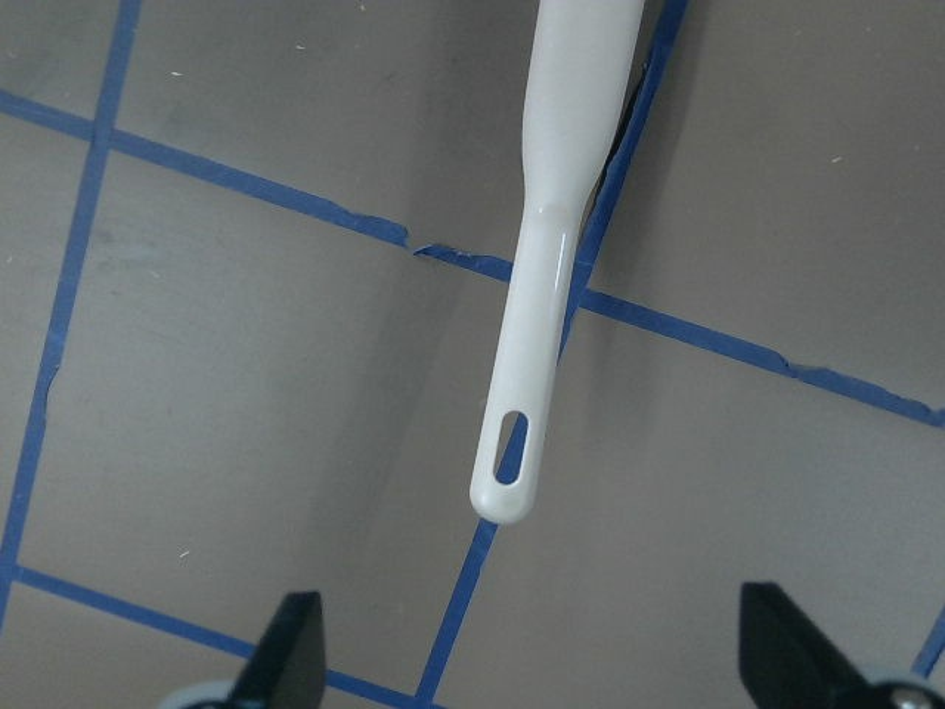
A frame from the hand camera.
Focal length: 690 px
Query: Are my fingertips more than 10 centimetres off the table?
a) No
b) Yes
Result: b
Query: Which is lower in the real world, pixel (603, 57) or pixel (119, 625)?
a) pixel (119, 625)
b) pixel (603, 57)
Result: a
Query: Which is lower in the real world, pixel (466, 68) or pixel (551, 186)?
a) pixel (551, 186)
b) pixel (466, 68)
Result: b
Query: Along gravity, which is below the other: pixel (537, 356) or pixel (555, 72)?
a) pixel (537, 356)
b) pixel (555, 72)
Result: b
